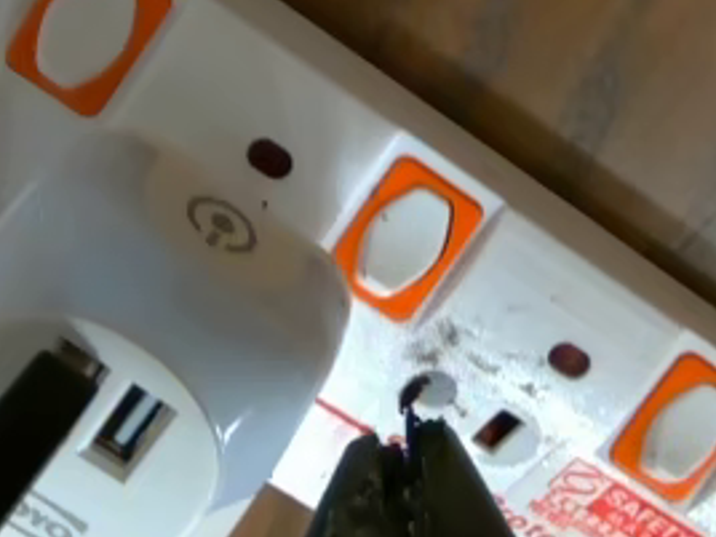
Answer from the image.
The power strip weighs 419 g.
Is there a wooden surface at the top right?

Yes, there is.

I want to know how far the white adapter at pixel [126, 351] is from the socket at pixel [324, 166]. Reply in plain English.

The socket at pixel [324, 166] lies at a distance from the white adapter at pixel [126, 351] of about 4.1 cm.

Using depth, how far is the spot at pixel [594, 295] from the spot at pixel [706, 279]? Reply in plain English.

The distance from the spot at pixel [594, 295] to the spot at pixel [706, 279] is 3.1 cm.

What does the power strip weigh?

419 g

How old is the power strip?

The photo can't show how old the power strip is.

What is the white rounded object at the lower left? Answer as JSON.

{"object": "USB power adapter"}

